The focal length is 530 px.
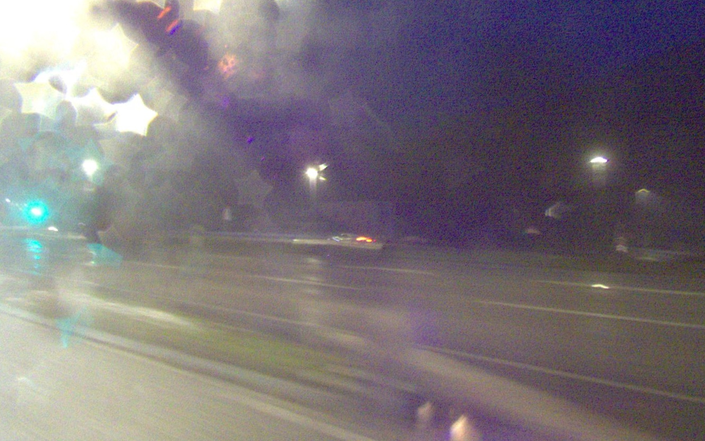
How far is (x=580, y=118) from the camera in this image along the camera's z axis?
19.8m

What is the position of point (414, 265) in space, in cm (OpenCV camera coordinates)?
(186, 133, 1661)

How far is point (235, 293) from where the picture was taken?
34.0 ft

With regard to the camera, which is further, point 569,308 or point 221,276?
point 221,276

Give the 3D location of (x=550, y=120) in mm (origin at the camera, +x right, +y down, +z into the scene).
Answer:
(8344, -4163, 23598)

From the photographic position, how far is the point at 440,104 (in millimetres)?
22287

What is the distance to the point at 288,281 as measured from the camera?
1226 cm

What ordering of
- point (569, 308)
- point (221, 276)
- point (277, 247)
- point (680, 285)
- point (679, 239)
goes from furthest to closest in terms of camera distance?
point (679, 239)
point (277, 247)
point (221, 276)
point (680, 285)
point (569, 308)

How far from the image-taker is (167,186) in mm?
53311

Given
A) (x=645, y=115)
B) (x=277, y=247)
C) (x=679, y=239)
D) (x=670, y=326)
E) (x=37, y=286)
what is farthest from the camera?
(x=679, y=239)

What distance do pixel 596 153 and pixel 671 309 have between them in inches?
622

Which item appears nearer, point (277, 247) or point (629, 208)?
point (629, 208)

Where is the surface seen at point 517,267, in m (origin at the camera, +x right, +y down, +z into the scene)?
(4.65, 1.31, 15.76)

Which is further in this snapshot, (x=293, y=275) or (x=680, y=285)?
(x=293, y=275)

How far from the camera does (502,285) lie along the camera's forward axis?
37.4 feet

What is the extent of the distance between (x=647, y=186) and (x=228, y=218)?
6080cm

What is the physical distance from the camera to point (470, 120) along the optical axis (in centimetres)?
2179

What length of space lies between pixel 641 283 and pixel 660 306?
2896mm

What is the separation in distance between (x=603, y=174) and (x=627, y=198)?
1.60 m

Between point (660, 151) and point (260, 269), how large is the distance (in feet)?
47.6

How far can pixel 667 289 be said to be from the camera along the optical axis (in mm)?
10988

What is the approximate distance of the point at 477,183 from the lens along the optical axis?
24475 mm

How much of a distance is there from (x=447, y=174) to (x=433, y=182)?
282 cm
